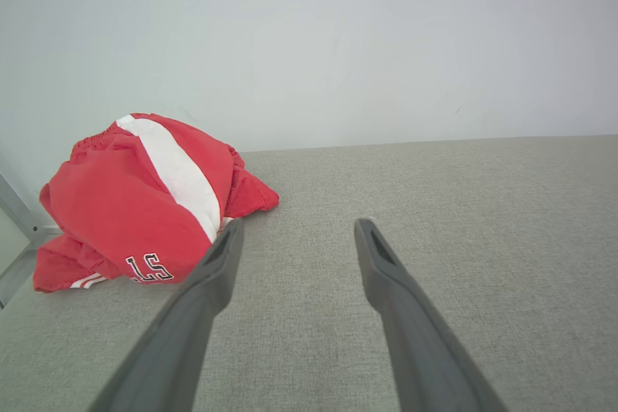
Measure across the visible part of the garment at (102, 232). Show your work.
Real span ≈ 21.7 cm
Opposite edges: (34, 288), (218, 140)
Span in pixels = √((218 - 34)² + (288 - 140)²) = 236 px
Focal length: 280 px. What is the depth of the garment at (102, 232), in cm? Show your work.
Depth = focal length · real span / span in pixels = 280 · 21.7 / 236 = 25.7 cm
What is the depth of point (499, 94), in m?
0.556
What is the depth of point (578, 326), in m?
0.192
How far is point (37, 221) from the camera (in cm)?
77.2
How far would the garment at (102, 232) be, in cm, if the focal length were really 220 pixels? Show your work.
Depth = focal length · real span / span in pixels = 220 · 21.7 / 236 = 20.2 cm
